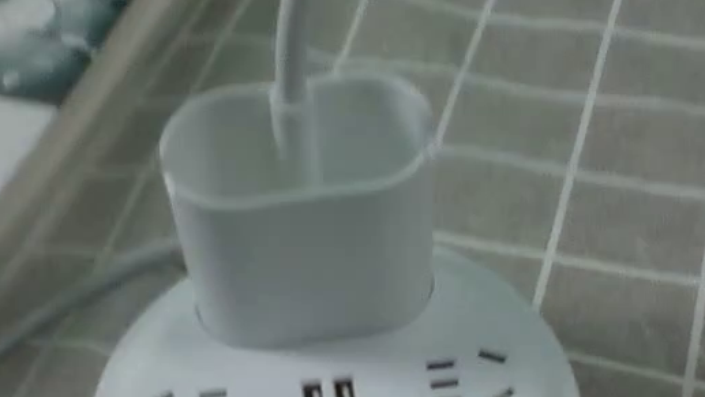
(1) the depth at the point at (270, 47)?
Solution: roughly 48.3 centimetres
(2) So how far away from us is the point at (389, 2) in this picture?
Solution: roughly 50.2 centimetres
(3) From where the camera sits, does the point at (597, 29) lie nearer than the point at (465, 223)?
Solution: no
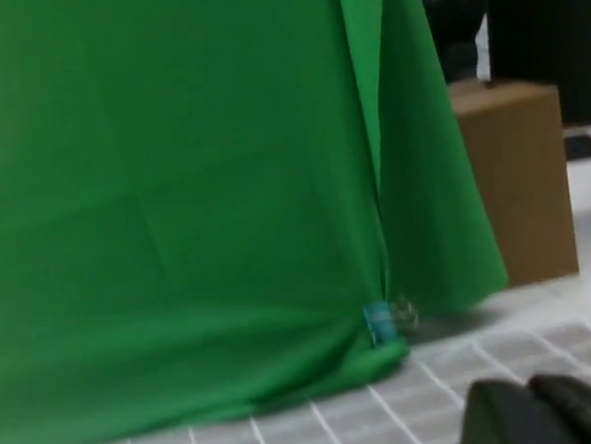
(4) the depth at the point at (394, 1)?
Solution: roughly 68.5 centimetres
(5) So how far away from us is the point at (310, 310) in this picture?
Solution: roughly 71.0 centimetres
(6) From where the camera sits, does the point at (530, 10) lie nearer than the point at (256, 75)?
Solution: no
